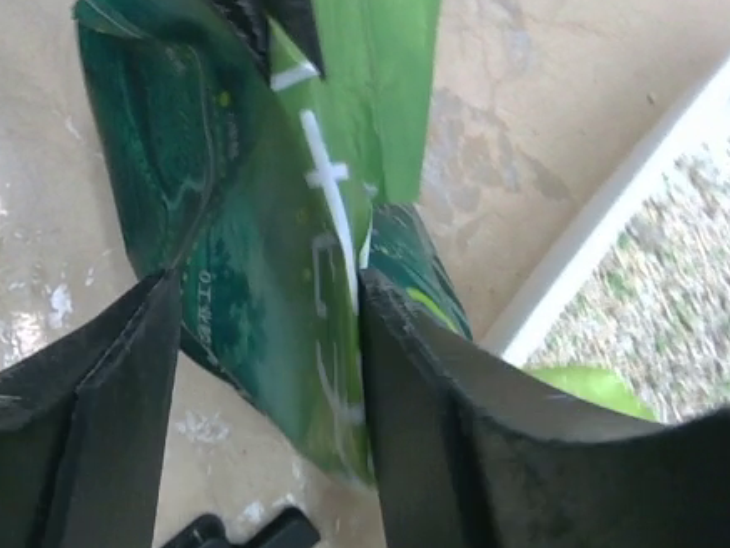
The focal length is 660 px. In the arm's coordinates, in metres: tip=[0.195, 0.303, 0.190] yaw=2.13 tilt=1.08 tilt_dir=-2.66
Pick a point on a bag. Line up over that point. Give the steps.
Bag: at (259, 171)
Going straight down, the gripper lands at: (253, 291)
Gap right in the picture: about 0.001 m
Gap up in the picture: about 0.029 m
Picture right, in the arm's axes = (cos(yaw), sin(yaw)) = (cos(2.13), sin(2.13)) = (-0.531, 0.848)
Picture up, in the arm's axes = (-sin(yaw), cos(yaw)) = (-0.848, -0.531)
Move = gap right * picture right + gap up * picture up = 0.001 * (-0.531, 0.848) + 0.029 * (-0.848, -0.531) = (-0.025, -0.015) m
Goal = tip + move = (0.195, 0.303) + (-0.025, -0.015) = (0.170, 0.288) m
Length of the move = sqrt((-0.025)^2 + (-0.015)^2) = 0.029 m
Lined up before moving (within 0.02 m)? 0.029 >= 0.02, so no
